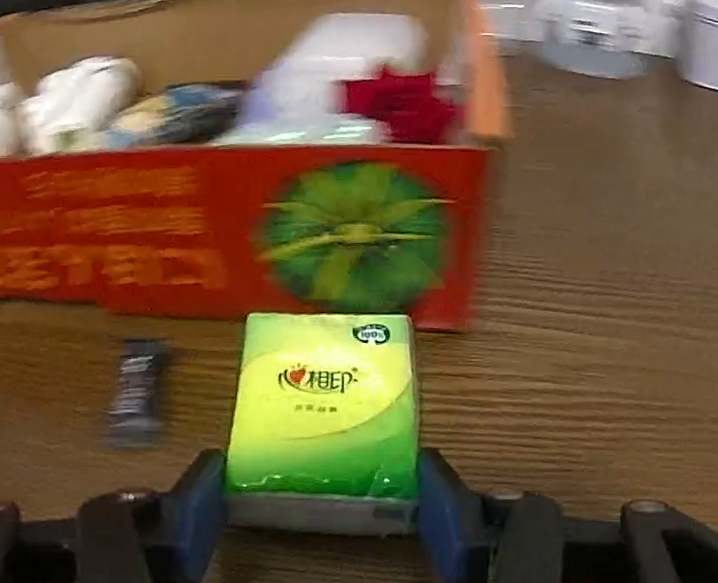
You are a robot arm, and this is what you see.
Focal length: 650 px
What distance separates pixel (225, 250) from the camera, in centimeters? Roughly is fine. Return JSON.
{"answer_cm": 21}
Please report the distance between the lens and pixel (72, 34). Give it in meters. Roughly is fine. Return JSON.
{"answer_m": 0.39}
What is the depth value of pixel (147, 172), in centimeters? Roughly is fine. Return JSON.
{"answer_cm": 19}
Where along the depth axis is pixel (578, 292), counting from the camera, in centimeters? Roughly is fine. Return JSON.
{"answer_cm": 24}
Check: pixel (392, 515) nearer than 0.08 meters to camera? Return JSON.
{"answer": false}
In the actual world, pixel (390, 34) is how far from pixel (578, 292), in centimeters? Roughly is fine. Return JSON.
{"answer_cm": 18}
